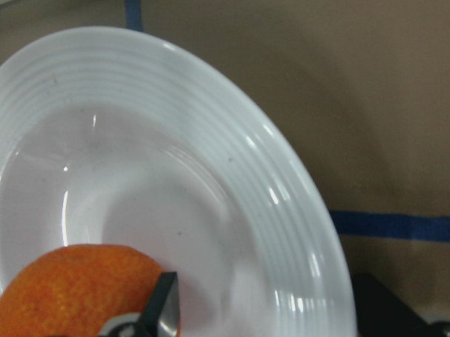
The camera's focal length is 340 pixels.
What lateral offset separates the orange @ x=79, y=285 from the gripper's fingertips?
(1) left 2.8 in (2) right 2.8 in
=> 1
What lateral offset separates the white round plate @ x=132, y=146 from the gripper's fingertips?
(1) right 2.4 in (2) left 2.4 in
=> 2
